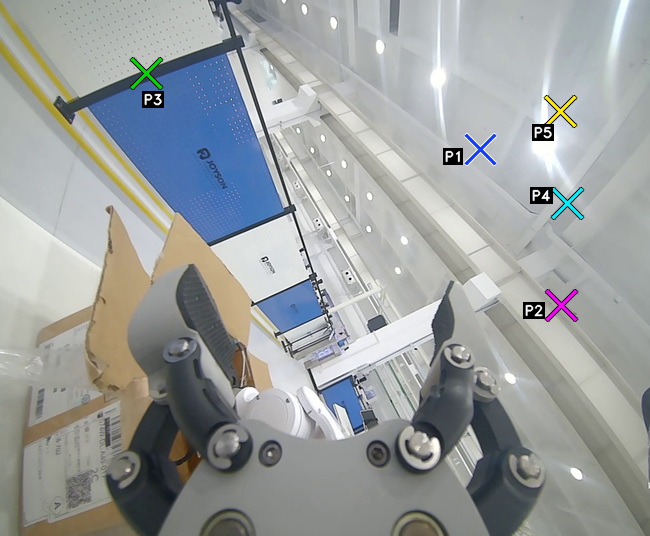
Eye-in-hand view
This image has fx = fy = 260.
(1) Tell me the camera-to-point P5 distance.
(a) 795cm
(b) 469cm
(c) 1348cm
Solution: b
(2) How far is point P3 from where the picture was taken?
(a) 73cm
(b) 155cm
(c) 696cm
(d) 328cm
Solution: b
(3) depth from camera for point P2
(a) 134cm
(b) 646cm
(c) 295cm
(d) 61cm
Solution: b
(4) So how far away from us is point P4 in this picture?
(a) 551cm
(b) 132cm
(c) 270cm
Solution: a
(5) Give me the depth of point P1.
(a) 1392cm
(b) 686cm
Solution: b
